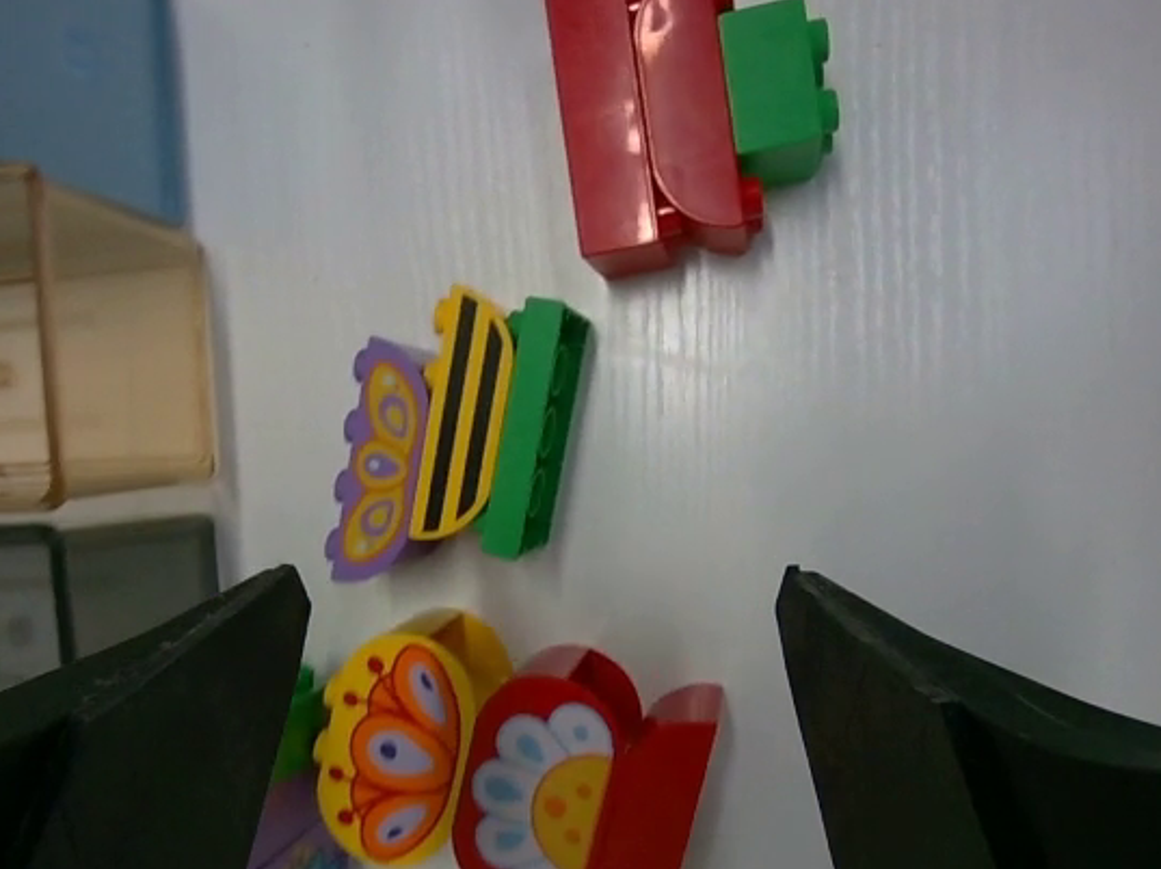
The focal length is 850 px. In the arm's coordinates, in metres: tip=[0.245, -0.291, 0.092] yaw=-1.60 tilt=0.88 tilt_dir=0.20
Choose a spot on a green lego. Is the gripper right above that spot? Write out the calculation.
Green lego: at (772, 44)
Where the gripper would land: (635, 549)
Error right in the image ≈ 0.039 m
Error up in the image ≈ 0.116 m
Image right, in the arm's axes = (cos(yaw), sin(yaw)) = (cos(-1.60), sin(-1.60)) = (-0.029, -1.000)
Image up, in the arm's axes = (-sin(yaw), cos(yaw)) = (1.000, -0.029)
Move = error right · image right + error up · image up = 0.039 · (-0.029, -1.000) + 0.116 · (1.000, -0.029) = (0.115, -0.042) m
Target = tip + move = (0.245, -0.291) + (0.115, -0.042) = (0.360, -0.333) m
Distance to move = √(0.115² + (-0.042)²) = 0.122 m
Lined up (within 0.02 m)? 0.122 ≥ 0.02, so no
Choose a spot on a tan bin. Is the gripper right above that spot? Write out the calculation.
Tan bin: at (46, 364)
Where the gripper would land: (635, 549)
Error right in the image ≈ -0.125 m
Error up in the image ≈ 0.047 m
Image right, in the arm's axes = (cos(yaw), sin(yaw)) = (cos(-1.60), sin(-1.60)) = (-0.029, -1.000)
Image up, in the arm's axes = (-sin(yaw), cos(yaw)) = (1.000, -0.029)
Move = error right · image right + error up · image up = -0.125 · (-0.029, -1.000) + 0.047 · (1.000, -0.029) = (0.051, 0.124) m
Target = tip + move = (0.245, -0.291) + (0.051, 0.124) = (0.296, -0.167) m
Distance to move = √(0.051² + 0.124²) = 0.134 m
Lined up (within 0.02 m)? 0.134 ≥ 0.02, so no
